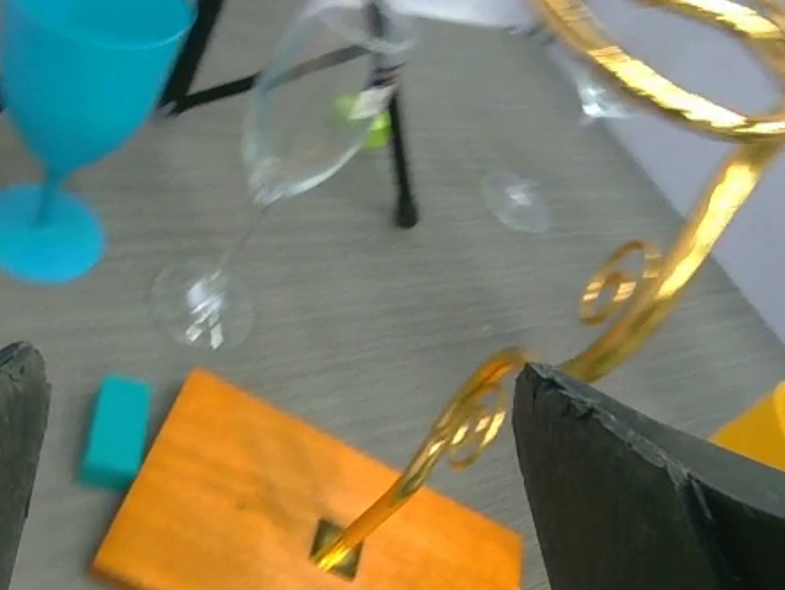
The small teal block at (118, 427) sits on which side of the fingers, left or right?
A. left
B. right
A
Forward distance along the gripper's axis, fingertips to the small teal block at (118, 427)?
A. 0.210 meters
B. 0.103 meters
B
